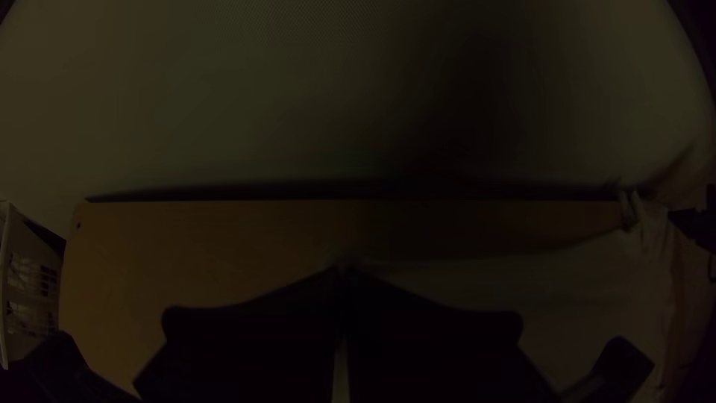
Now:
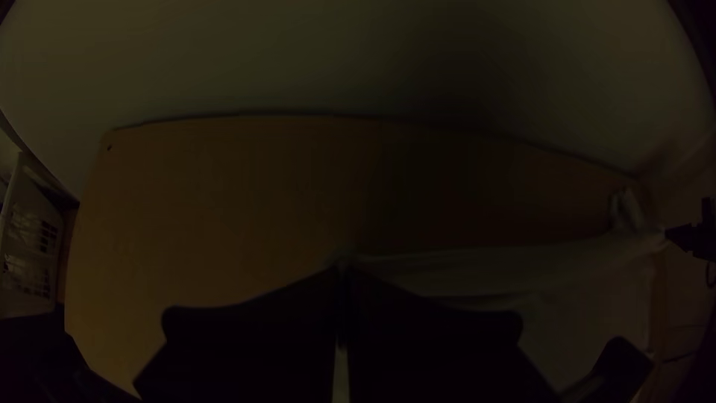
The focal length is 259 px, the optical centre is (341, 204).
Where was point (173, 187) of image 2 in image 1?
[139, 290]
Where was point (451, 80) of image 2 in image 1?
[478, 135]
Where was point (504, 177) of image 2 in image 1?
[536, 256]
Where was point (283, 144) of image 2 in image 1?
[254, 243]
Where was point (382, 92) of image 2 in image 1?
[384, 157]
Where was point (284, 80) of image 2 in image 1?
[247, 153]
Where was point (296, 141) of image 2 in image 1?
[270, 238]
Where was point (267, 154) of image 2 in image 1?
[235, 258]
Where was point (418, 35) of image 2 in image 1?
[434, 79]
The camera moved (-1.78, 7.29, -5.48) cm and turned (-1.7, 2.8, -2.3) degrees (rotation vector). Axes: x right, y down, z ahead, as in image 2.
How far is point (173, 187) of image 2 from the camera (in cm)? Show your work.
Same point in image 1: (139, 290)
Lens distortion: too large to triangulate
Depth ≈ 19.7 cm
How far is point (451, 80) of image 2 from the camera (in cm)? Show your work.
Same point in image 1: (478, 135)
Lens distortion: too large to triangulate
Depth ≈ 21.6 cm
